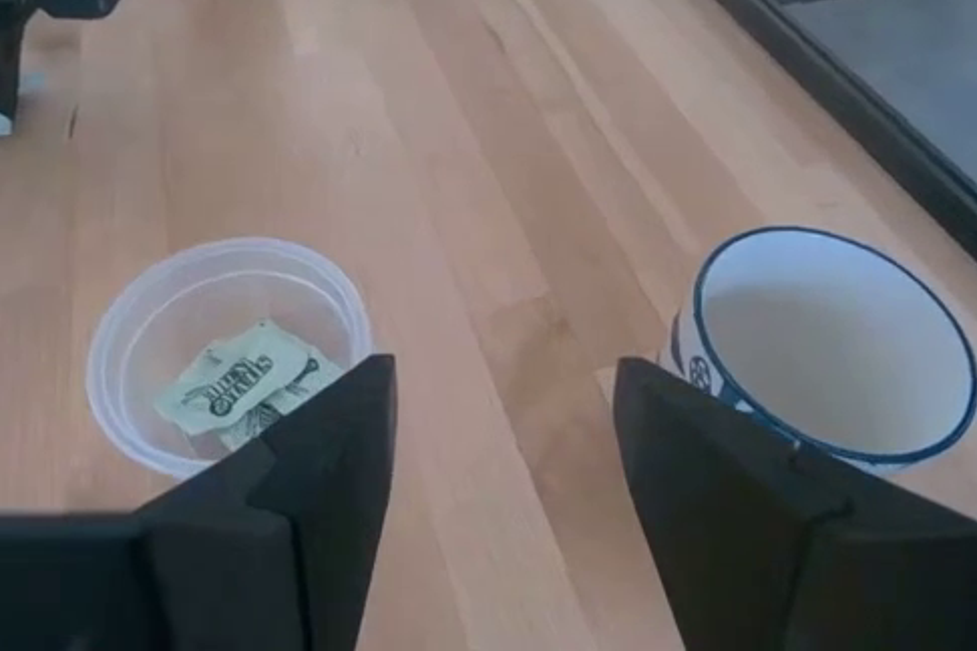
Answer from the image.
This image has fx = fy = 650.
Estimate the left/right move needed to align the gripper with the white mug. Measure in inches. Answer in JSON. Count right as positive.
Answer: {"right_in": 4.9}
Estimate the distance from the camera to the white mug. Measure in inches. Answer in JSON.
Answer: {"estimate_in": 9.3}
